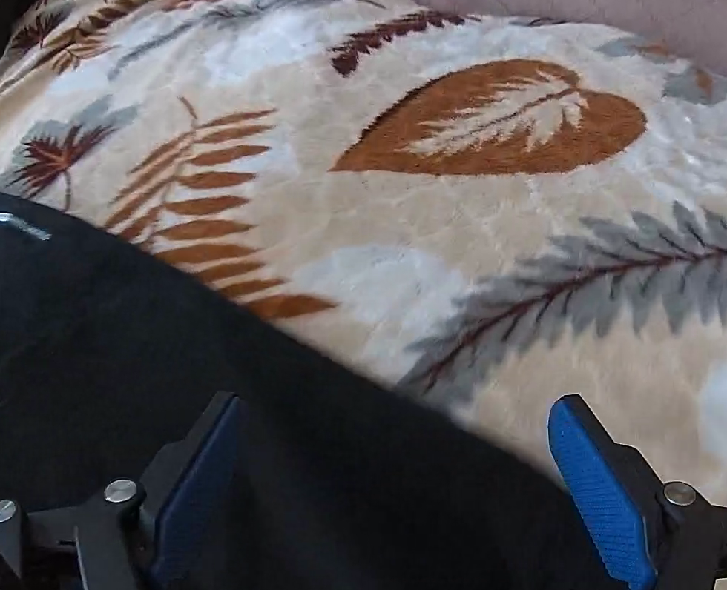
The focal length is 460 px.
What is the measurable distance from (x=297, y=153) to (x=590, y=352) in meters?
0.171

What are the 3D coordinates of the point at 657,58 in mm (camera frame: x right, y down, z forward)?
(207, -168, 243)

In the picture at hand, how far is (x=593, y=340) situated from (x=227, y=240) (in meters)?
0.167

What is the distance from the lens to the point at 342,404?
15.9 cm

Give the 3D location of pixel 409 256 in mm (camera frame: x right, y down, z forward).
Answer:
(19, -16, 191)

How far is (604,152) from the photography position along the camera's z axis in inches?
8.00

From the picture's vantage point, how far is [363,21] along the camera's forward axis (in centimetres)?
30.0

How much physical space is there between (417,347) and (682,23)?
0.318 m

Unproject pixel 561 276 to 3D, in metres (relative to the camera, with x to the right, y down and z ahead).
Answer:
(0.081, -0.007, 0.175)

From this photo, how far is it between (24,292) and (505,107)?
284 millimetres

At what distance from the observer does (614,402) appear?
14.6cm

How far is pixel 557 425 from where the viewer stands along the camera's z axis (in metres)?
0.103

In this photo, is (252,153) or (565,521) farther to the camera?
(252,153)

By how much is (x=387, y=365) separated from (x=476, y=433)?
4.2 centimetres

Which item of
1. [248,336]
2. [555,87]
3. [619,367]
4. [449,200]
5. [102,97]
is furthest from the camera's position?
[102,97]

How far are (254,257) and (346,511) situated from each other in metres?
0.117

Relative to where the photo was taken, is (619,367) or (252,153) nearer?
(619,367)

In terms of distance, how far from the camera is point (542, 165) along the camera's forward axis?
0.205 m

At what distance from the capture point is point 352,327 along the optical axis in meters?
0.180

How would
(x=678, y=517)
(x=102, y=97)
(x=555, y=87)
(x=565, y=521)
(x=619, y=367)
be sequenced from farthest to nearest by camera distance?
(x=102, y=97)
(x=555, y=87)
(x=619, y=367)
(x=565, y=521)
(x=678, y=517)

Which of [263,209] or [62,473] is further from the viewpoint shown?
[263,209]

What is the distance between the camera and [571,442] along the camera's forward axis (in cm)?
9.4

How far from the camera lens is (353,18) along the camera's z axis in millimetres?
302
